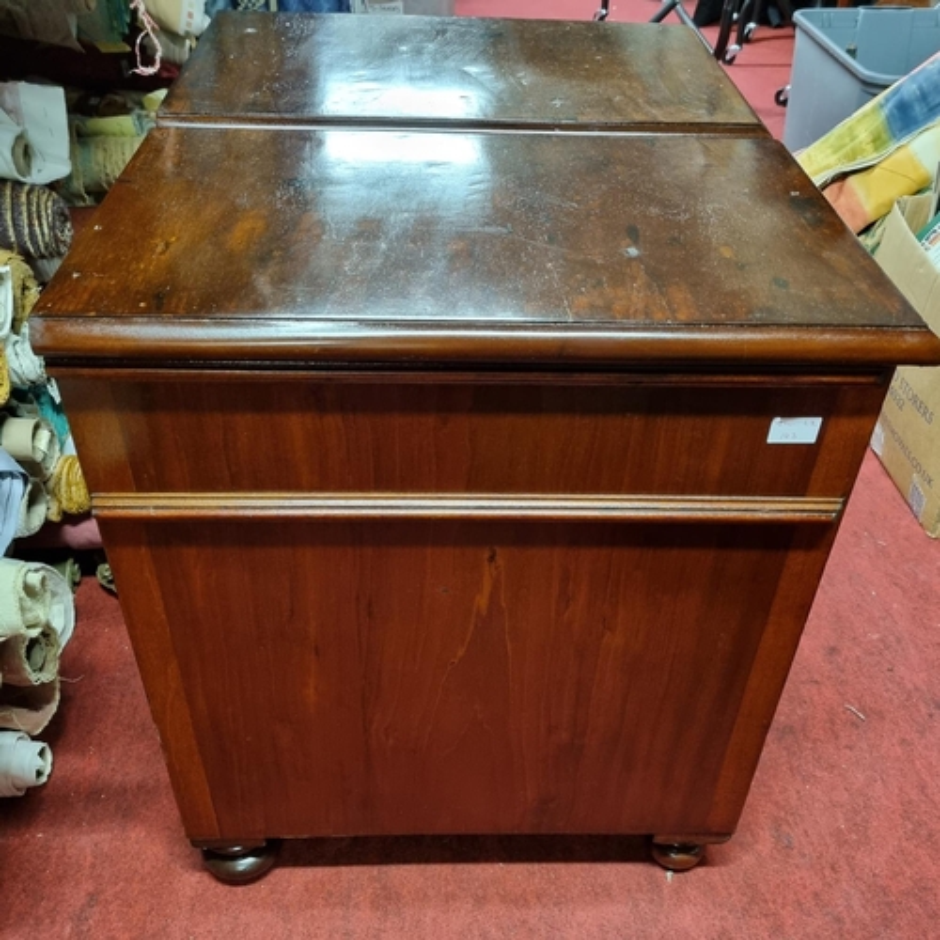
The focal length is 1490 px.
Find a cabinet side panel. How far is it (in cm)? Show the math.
Pixel: (455, 672)
Edge pixels: (145, 666), (783, 666)
Span in the image = 783 - 145 = 638 px
True span ~ 60.6 cm
Depth = focal length * true span / span in the image = 1490 * 60.6 / 638 = 141.5 cm
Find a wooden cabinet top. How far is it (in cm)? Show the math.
Pixel: (455, 76)
Edge pixels: (185, 70), (737, 93)
Span in the image = sqrt((737 - 185)**2 + (93 - 70)**2) = 552 px
True span ~ 61.4 cm
Depth = focal length * true span / span in the image = 1490 * 61.4 / 552 = 165.7 cm
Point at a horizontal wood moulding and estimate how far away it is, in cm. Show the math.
Pixel: (485, 378)
Edge pixels: (57, 373), (886, 378)
Span in the image = sqrt((886 - 57)**2 + (378 - 373)**2) = 829 px
True span ~ 66.4 cm
Depth = focal length * true span / span in the image = 1490 * 66.4 / 829 = 119.3 cm
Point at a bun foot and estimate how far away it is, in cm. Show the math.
Pixel: (239, 861)
Edge pixels: (203, 863), (273, 860)
Span in the image = sqrt((273 - 203)**2 + (863 - 860)**2) = 70 px
True span ~ 7.5 cm
Depth = focal length * true span / span in the image = 1490 * 7.5 / 70 = 159.6 cm
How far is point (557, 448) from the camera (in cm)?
125.4
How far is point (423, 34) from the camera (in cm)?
177.7
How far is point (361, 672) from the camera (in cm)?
141.8
